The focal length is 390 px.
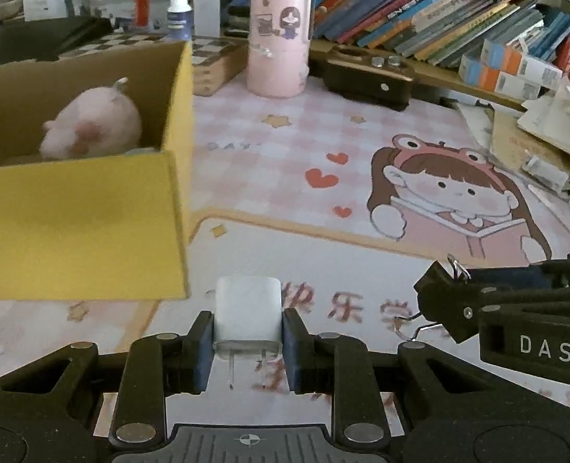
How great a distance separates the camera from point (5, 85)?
1.010 feet

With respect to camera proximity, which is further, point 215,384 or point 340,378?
point 215,384

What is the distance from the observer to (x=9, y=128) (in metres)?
0.340

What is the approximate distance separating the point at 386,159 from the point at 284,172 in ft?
0.407

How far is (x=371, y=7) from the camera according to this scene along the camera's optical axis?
1.893ft

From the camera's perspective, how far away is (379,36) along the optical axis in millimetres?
608

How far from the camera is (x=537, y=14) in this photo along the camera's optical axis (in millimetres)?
495

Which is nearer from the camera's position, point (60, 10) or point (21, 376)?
point (21, 376)

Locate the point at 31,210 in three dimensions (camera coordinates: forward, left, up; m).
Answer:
(0.184, 0.141, 0.012)

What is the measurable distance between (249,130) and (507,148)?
1.163 ft

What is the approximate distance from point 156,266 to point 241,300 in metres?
0.110

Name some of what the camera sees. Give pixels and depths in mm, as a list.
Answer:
- pink cylinder (282,37): 456 mm
- white plug adapter (249,310): 140 mm
- open yellow cardboard box (42,225): 192 mm
- pink plush toy (91,126): 292 mm

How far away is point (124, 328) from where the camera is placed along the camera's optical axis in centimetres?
23.6

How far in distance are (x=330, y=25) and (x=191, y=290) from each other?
0.554m

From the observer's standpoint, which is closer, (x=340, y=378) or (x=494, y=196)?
(x=340, y=378)

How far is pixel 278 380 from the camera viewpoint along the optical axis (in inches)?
8.83

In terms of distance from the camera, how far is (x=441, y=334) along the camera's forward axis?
258 mm

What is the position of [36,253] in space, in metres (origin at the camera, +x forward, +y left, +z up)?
(0.207, 0.154, -0.015)
